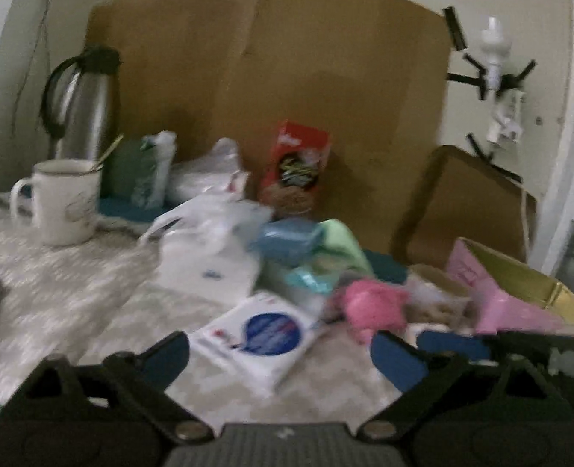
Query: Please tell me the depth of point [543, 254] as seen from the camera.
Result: 24.5 inches
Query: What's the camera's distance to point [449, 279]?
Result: 13.5 inches
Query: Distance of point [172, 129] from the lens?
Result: 21.0 inches
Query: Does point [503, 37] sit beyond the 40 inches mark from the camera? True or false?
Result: False
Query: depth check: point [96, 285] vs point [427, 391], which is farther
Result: Point [96, 285]
